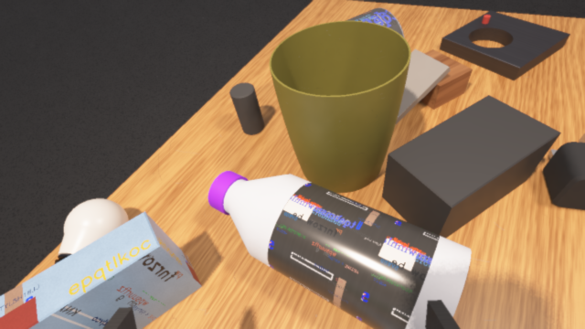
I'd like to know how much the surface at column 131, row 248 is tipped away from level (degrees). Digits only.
0
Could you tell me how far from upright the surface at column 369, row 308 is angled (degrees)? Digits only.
27
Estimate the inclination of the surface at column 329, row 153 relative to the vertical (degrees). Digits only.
5
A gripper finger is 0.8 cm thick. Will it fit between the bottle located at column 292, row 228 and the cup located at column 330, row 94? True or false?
True.
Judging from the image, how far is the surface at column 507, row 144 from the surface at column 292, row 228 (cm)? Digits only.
14.5
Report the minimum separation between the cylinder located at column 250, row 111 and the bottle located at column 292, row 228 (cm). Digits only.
7.5
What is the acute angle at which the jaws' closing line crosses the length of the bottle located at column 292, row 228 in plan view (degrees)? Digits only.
33
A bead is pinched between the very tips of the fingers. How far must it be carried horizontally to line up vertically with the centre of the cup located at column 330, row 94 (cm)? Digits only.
15.2
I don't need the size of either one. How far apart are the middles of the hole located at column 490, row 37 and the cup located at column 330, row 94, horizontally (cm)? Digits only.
22.8
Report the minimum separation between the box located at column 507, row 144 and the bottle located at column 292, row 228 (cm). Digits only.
1.2
